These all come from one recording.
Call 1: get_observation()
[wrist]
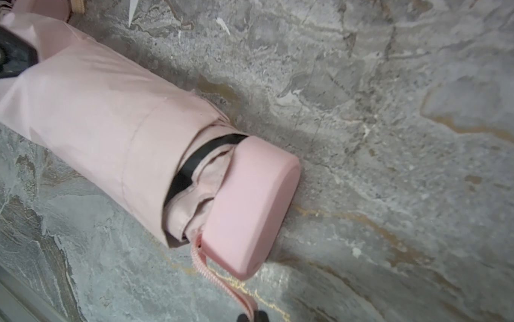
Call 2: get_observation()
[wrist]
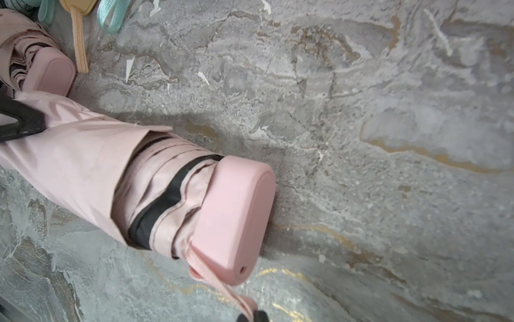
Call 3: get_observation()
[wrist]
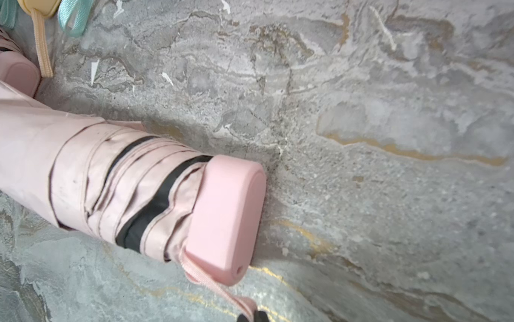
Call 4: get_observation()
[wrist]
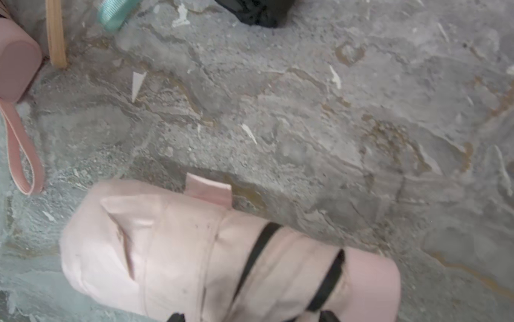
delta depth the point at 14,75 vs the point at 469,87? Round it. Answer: 2 inches
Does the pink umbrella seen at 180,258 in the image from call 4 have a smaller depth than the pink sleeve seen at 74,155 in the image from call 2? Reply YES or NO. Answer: YES
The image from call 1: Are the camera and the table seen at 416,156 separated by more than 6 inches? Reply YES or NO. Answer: NO
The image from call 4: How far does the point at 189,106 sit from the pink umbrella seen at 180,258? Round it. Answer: 4 inches
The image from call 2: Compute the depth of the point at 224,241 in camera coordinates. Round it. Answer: 4 inches
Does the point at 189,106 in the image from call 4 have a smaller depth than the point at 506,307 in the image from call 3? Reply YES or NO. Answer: NO
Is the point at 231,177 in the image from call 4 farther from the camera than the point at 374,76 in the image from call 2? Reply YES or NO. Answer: YES
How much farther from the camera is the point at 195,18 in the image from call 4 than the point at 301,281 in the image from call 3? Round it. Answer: 2 inches
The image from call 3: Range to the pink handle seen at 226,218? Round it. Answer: 4 inches
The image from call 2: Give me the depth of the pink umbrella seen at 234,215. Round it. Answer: 4 inches
